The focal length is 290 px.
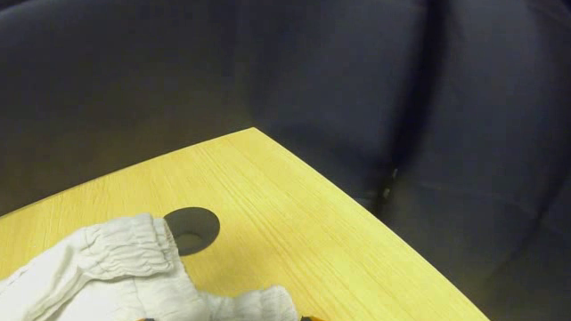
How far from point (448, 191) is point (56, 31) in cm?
55.4

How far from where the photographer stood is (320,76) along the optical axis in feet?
1.091

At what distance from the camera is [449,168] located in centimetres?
42.0

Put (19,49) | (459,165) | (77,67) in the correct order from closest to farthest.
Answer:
1. (19,49)
2. (77,67)
3. (459,165)

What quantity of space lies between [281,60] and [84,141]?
21.8 centimetres

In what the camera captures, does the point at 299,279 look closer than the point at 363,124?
Yes

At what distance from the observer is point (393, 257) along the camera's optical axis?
163mm

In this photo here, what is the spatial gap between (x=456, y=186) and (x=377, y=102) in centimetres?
20.3

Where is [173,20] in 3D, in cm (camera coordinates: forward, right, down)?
(19.9, -8.3, -13.6)

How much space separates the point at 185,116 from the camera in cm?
27.1

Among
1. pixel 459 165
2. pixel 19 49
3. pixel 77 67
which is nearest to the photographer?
pixel 19 49

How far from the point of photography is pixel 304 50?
0.295 metres

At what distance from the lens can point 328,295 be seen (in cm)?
13.9

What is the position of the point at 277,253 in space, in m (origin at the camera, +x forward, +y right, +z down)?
(0.162, -0.003, 0.063)

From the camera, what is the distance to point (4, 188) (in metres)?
0.176

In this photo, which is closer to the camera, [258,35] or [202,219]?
[202,219]

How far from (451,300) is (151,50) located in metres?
0.299

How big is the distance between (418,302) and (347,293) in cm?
4.5

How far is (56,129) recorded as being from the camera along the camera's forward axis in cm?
18.9

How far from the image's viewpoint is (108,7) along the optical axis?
0.158m

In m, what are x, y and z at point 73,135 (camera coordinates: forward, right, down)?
(0.203, -0.184, -0.033)

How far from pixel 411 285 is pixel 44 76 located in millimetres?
307

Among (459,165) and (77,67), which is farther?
(459,165)
